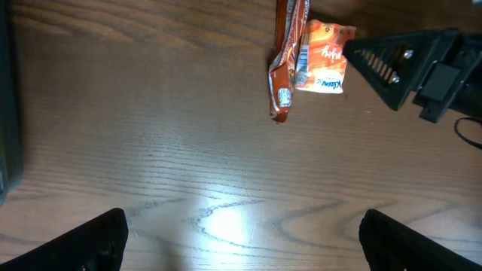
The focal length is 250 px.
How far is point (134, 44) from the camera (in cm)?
26.1
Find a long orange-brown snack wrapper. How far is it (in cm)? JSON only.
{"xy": [283, 82], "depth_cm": 25.4}
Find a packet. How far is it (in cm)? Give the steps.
Location: (321, 60)
Edges: (318, 91), (330, 23)
Size in the image = sqrt((330 - 318)**2 + (91 - 23)**2) = 69 px
True size ~ 7.1 cm
Depth = focal length * true size / size in the image = 250 * 7.1 / 69 = 25.7 cm
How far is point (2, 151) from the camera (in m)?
0.239
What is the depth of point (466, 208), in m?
0.376
